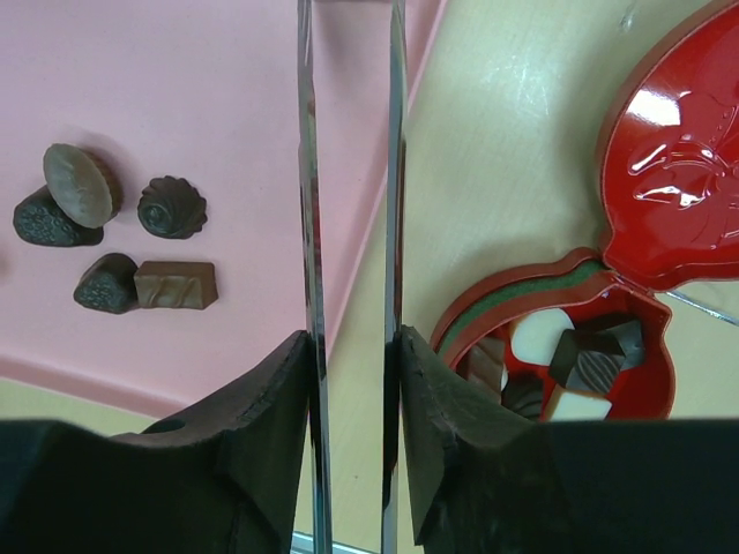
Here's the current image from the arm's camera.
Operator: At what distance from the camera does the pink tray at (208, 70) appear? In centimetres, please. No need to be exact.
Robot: 19 centimetres
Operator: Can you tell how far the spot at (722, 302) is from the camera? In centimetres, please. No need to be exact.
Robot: 23 centimetres
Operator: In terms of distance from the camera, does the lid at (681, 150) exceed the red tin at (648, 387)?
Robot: no
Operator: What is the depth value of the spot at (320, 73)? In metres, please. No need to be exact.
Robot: 0.19 metres
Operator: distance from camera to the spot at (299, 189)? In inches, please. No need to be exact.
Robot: 8 inches
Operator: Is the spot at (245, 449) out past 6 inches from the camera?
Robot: no
